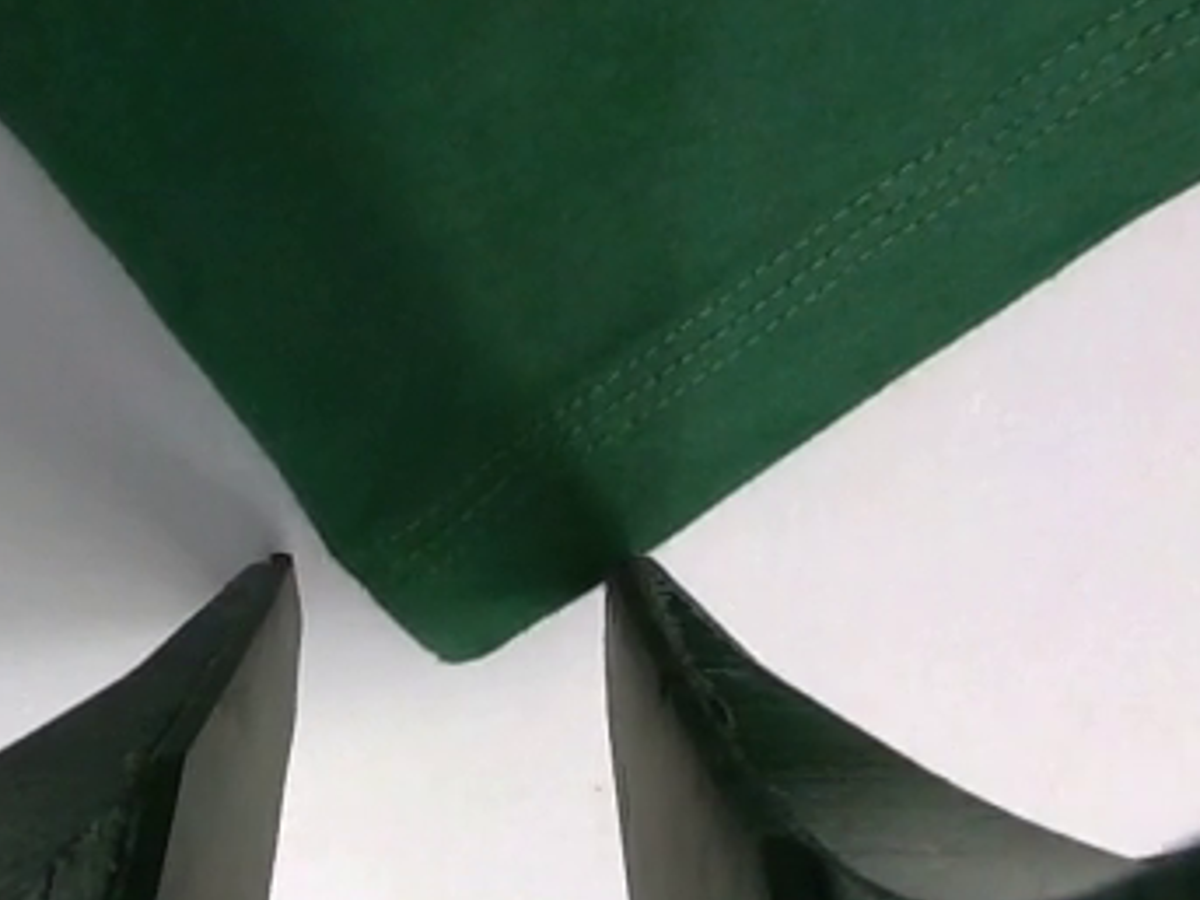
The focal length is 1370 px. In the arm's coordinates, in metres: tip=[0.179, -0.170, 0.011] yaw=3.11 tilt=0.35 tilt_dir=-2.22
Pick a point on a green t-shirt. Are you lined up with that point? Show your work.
Green t-shirt: pixel (575, 12)
Going straight down, the gripper lands at: (439, 575)
Gap right in the picture ≈ 0.013 m
Gap up in the picture ≈ 0.061 m
Picture right, in the arm's axes = (cos(yaw), sin(yaw)) = (cos(3.11), sin(3.11)) = (-1.000, 0.032)
Picture up, in the arm's axes = (-sin(yaw), cos(yaw)) = (-0.032, -1.000)
Move = gap right × picture right + gap up × picture up = 0.013 × (-1.000, 0.032) + 0.061 × (-0.032, -1.000) = (-0.015, -0.061) m
New position = tip + move = (0.179, -0.170) + (-0.015, -0.061) = (0.164, -0.231) m
Distance to move = √((-0.015)² + (-0.061)²) = 0.063 m
Lined up (within 0.02 m)? 0.063 ≥ 0.02, so no
